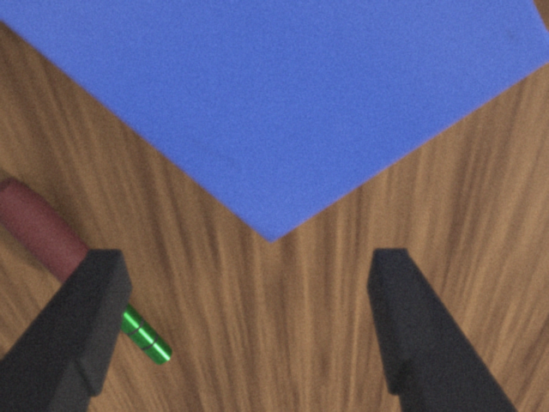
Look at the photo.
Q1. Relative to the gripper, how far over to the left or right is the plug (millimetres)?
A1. left by 44 mm

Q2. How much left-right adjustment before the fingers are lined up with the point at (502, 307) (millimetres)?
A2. right by 72 mm

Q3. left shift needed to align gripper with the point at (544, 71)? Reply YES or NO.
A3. NO

